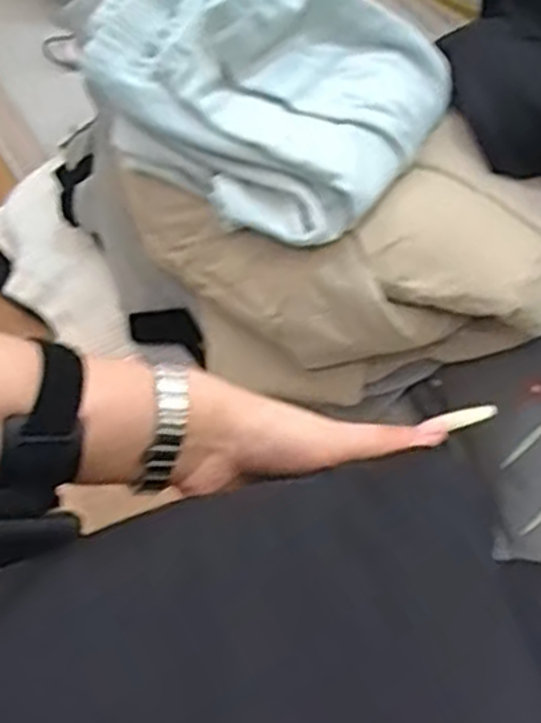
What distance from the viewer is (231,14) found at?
59.9 cm

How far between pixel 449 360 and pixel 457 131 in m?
0.206

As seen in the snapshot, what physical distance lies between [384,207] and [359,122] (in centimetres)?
6.9

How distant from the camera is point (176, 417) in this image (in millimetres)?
405

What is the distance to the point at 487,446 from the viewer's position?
30.97 inches

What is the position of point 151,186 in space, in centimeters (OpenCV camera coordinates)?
(-10.0, -14.7, 69.8)

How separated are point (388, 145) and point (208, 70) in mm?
151

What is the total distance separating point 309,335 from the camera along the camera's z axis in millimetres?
674

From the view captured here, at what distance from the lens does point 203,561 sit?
0.305 metres

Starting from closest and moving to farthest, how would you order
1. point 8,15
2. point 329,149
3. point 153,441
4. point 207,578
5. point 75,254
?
point 207,578
point 153,441
point 329,149
point 75,254
point 8,15

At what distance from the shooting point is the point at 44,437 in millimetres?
368

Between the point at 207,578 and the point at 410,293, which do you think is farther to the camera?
the point at 410,293

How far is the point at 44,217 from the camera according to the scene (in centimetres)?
94.2

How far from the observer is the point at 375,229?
634mm

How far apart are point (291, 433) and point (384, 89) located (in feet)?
1.229

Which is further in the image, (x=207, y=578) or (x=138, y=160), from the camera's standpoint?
(x=138, y=160)

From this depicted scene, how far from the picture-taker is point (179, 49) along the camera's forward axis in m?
0.622

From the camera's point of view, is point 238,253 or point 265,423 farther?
point 238,253

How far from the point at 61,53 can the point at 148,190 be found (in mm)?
597

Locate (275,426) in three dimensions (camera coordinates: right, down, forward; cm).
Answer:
(0.3, 3.2, 42.0)

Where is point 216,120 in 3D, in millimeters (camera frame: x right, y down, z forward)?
(-41, -182, 625)

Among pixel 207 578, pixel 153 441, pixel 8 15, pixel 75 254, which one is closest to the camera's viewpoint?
pixel 207 578

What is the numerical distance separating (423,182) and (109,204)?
36.6 centimetres
